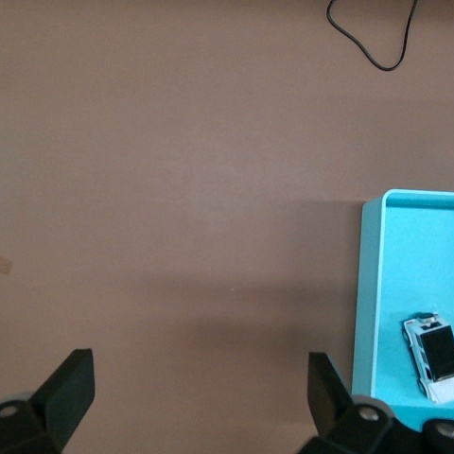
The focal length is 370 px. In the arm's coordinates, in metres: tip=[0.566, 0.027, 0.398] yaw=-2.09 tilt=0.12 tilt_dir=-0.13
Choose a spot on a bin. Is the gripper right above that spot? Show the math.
Bin: at (368, 285)
Going straight down, the gripper lands at: (231, 268)
Gap right in the picture ≈ 0.183 m
Gap up in the picture ≈ -0.018 m
Picture right, in the arm's axes = (cos(yaw), sin(yaw)) = (cos(-2.09), sin(-2.09)) = (-0.496, -0.868)
Picture up, in the arm's axes = (-sin(yaw), cos(yaw)) = (0.868, -0.496)
Move = gap right × picture right + gap up × picture up = 0.183 × (-0.496, -0.868) + (-0.018) × (0.868, -0.496) = (-0.106, -0.150) m
Goal = tip + move = (0.566, 0.027) + (-0.106, -0.150) = (0.460, -0.123) m
Distance to move = √((-0.106)² + (-0.150)²) = 0.184 m
Lined up (within 0.02 m)? 0.184 ≥ 0.02, so no
